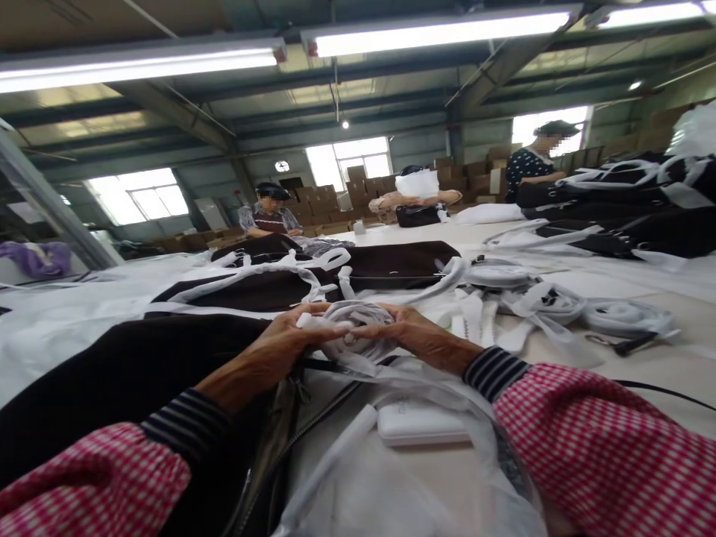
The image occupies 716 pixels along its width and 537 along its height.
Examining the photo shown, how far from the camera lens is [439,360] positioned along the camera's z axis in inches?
10.48

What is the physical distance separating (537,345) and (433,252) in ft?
1.149

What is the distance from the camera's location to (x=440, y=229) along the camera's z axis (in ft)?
4.180

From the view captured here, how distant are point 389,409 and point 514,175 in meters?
2.033

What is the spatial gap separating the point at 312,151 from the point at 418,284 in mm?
6207

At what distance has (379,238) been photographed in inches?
53.80

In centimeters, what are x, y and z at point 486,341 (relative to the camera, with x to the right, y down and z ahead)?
(18.7, 14.1, 33.8)

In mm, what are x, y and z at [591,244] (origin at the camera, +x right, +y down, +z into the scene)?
(609, -82, 596)

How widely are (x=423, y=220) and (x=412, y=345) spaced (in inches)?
51.34

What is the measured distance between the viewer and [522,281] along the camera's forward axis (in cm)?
39.8

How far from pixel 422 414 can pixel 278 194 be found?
5.701ft

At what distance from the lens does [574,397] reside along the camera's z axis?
7.79 inches

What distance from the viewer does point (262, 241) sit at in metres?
1.036

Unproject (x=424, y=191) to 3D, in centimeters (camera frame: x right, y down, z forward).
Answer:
(40.7, -62.5, 141.0)

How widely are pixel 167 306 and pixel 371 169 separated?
224.26 inches

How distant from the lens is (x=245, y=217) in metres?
1.605

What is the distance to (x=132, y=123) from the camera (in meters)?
4.610

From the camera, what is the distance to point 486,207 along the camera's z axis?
1.284 metres
